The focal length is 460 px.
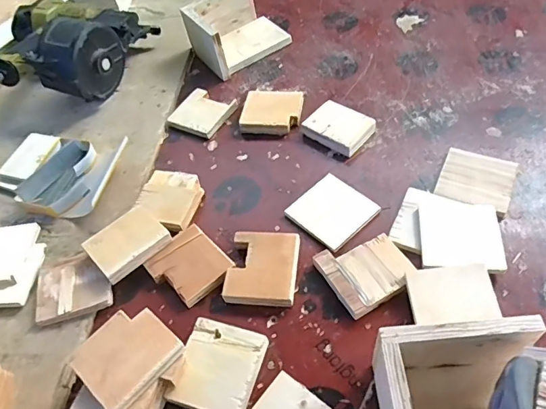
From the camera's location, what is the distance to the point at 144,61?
0.85m

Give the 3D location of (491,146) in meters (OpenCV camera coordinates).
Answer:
(0.306, -0.081, 0.650)

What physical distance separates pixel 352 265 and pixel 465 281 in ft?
0.40

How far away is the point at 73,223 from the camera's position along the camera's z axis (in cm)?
64.7

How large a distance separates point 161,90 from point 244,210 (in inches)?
12.05

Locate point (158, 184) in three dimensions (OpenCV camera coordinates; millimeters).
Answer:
(-163, -28, 659)

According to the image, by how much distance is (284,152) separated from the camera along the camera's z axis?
2.256ft

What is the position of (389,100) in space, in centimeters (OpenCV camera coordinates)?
(18.2, -16.2, 72.5)

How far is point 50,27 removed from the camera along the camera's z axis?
2.415ft

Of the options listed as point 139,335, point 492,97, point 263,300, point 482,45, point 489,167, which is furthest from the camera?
point 482,45

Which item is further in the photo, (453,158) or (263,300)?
(453,158)

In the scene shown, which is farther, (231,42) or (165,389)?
(231,42)

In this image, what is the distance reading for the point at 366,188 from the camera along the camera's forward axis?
0.63m

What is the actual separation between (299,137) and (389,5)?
369mm

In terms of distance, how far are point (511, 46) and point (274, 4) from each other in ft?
1.46

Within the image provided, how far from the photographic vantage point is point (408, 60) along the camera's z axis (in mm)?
773

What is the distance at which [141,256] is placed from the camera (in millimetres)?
568

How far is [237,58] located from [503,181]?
1.584 ft

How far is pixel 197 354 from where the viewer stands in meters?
0.50

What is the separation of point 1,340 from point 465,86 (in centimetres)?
73.3

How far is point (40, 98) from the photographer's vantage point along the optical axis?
0.81 meters

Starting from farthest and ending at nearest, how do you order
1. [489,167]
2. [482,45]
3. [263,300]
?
1. [482,45]
2. [489,167]
3. [263,300]

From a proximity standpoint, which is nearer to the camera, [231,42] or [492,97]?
[492,97]
